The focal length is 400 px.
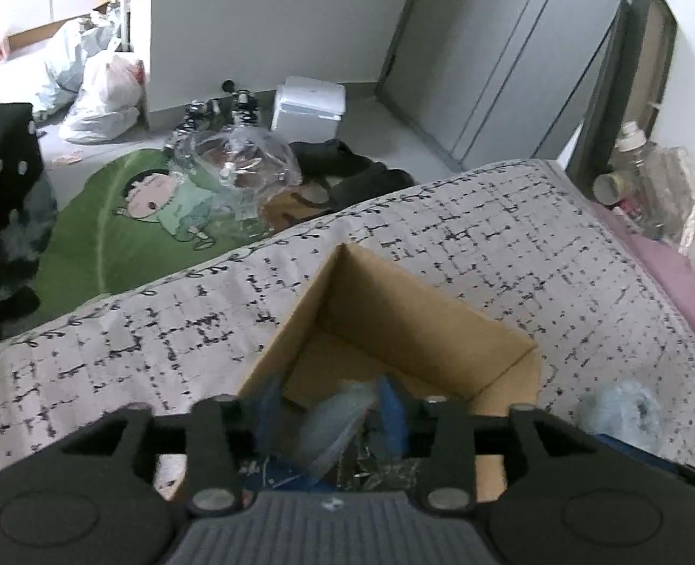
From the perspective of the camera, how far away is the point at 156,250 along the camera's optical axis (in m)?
0.826

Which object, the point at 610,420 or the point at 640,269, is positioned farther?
the point at 640,269

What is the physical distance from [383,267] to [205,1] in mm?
1038

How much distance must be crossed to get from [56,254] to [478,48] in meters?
1.327

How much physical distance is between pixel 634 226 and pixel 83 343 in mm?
823

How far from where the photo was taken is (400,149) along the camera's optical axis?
131.9cm

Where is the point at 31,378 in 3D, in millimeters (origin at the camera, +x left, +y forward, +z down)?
(226, 216, 68)

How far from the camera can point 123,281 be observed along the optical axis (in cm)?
75.6

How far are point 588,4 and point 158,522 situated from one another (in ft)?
4.075

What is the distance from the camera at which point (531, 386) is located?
0.222m

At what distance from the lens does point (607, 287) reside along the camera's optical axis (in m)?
0.434

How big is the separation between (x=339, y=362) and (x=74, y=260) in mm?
758

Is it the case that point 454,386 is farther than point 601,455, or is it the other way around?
point 454,386

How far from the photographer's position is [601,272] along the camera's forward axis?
44.7cm

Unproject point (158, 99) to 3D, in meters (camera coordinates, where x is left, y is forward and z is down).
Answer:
(0.559, 1.013, -0.549)

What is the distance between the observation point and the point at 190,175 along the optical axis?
2.999 feet

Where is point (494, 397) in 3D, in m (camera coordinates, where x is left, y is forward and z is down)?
(-0.104, 0.262, 0.081)

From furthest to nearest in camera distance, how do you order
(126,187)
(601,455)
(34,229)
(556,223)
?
(126,187)
(34,229)
(556,223)
(601,455)

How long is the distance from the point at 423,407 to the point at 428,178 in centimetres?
125.1

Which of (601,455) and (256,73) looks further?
(256,73)

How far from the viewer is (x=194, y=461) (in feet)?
0.224

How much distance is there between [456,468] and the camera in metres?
0.069

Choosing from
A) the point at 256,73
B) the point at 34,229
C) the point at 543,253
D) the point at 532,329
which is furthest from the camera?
the point at 256,73
